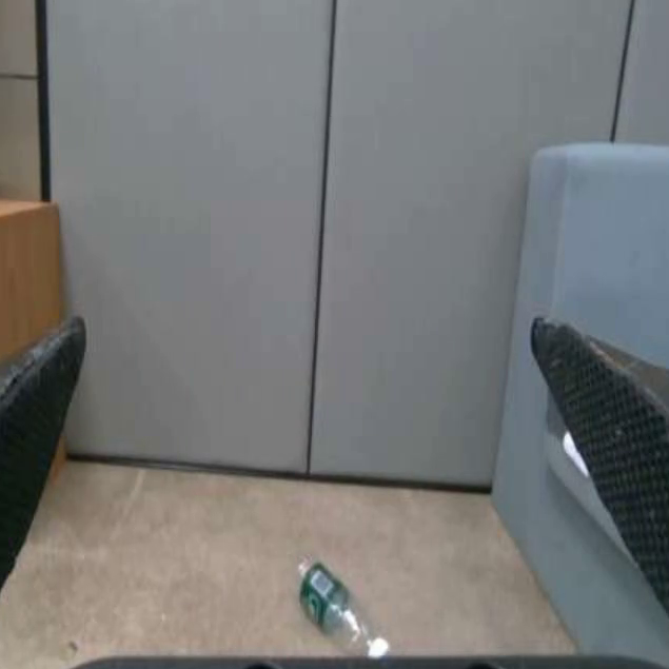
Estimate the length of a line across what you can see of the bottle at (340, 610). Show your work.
Real size ≈ 6.1 cm
Endpoints: (318, 628), (353, 601)
Apparent size = √((353 - 318)² + (628 - 601)²) = 44 px
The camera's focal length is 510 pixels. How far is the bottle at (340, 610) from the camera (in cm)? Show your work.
Depth = focal length · real size / apparent size = 510 · 6.1 / 44 = 70.7 cm
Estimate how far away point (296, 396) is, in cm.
106.5
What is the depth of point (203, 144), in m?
0.971
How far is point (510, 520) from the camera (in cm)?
95.0
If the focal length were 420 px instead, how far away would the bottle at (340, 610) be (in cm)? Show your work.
Depth = focal length · real size / apparent size = 420 · 6.1 / 44 = 58.2 cm
